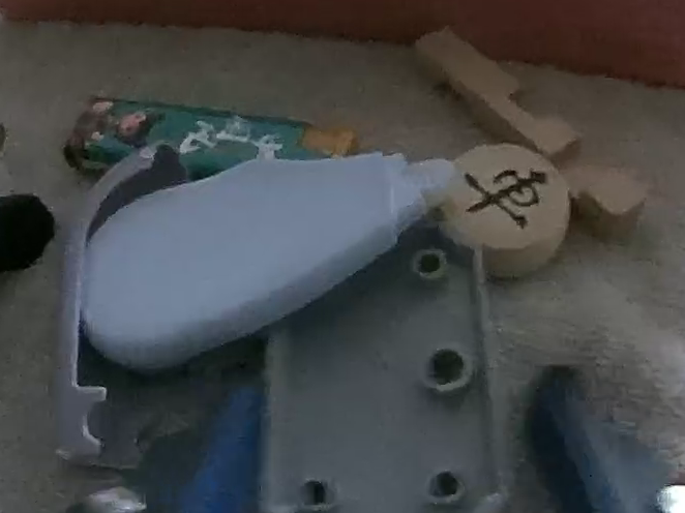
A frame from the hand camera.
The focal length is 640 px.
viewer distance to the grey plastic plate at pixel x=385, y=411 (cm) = 12
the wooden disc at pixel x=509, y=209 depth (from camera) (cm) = 14
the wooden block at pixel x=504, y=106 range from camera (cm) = 16
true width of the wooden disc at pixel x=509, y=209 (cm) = 3
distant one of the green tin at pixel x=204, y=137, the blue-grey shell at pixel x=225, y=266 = green tin
